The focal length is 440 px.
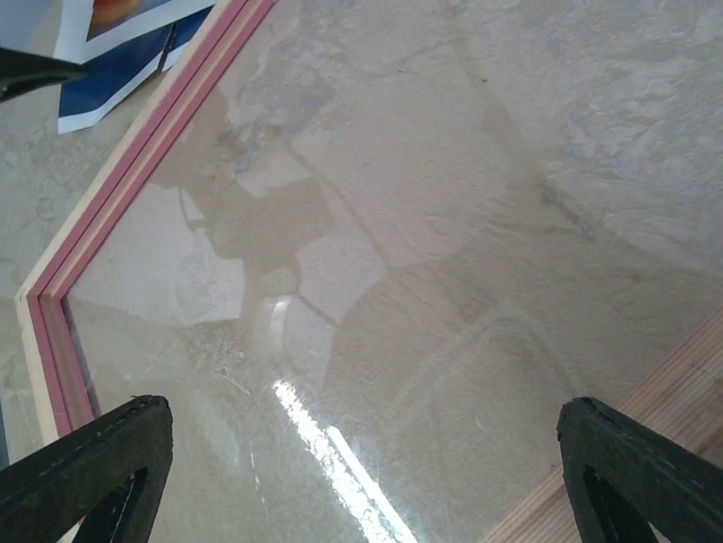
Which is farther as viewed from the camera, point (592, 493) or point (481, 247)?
point (481, 247)

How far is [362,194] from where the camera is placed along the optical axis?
20.7 cm

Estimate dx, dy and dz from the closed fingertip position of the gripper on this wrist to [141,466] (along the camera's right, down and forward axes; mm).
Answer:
(-42, 4, -13)

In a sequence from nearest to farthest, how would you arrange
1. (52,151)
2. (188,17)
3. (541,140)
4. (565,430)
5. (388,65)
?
(565,430) → (541,140) → (388,65) → (188,17) → (52,151)

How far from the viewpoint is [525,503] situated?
13.1cm

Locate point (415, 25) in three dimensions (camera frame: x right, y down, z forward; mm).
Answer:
(27, -121, 218)

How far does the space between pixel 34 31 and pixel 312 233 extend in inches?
23.79

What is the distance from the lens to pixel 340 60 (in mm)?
240

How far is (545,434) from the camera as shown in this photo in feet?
0.460

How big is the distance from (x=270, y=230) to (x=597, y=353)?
0.161 m

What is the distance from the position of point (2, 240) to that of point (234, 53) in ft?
1.059

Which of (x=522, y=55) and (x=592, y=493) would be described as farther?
(x=522, y=55)

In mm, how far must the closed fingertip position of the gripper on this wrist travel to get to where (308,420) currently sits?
100

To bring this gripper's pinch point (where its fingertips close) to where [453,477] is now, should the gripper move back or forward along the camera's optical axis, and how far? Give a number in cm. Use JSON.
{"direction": "forward", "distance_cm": 5.6}

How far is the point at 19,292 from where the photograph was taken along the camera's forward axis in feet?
1.071

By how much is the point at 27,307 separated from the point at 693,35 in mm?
405

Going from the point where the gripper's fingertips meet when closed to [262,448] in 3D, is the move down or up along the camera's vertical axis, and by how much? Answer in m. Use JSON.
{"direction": "down", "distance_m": 0.047}

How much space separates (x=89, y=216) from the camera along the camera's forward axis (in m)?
0.310

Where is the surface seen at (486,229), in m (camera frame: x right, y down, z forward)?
(0.048, -0.015, 0.170)

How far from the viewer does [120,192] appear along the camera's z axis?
312mm

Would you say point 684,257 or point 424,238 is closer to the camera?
point 684,257

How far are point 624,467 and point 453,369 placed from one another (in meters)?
0.092

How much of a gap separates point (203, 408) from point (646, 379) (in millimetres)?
192

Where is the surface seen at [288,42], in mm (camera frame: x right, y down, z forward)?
(-45, -139, 270)

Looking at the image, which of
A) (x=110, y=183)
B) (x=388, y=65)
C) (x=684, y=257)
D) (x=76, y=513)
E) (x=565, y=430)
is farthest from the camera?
(x=110, y=183)

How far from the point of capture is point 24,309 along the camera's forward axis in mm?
316

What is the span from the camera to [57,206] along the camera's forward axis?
38.4 centimetres
